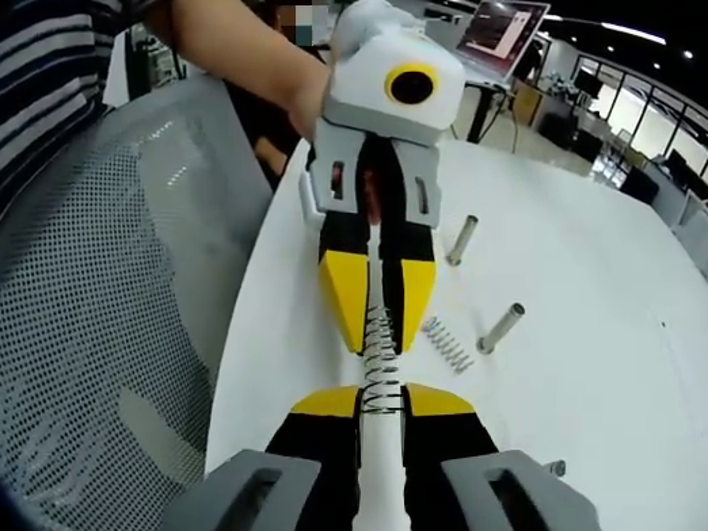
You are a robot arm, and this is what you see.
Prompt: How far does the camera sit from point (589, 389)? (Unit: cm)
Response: Approximately 18.7 cm.

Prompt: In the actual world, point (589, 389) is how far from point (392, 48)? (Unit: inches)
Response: Straight line: 12.5 in.

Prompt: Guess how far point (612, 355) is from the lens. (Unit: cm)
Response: The camera is 21.3 cm from point (612, 355).

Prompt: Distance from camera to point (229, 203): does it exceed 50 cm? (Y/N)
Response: N

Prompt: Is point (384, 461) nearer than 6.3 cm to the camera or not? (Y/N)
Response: N

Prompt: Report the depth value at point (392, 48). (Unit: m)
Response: The camera is 0.110 m from point (392, 48).

